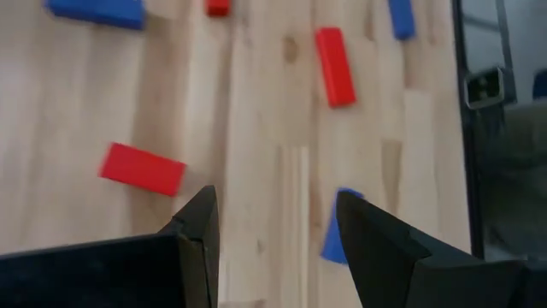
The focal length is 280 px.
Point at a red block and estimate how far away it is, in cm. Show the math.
Location: (133, 167)
Edge pixels: (105, 158), (180, 180)
Apparent span = sqrt((180 - 105)**2 + (180 - 158)**2) = 78 px
True span ~ 6.1 cm
Depth = focal length * true span / apparent span = 280 * 6.1 / 78 = 21.9 cm
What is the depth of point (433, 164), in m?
0.355
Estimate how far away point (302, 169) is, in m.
0.297
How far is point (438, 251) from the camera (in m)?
0.063
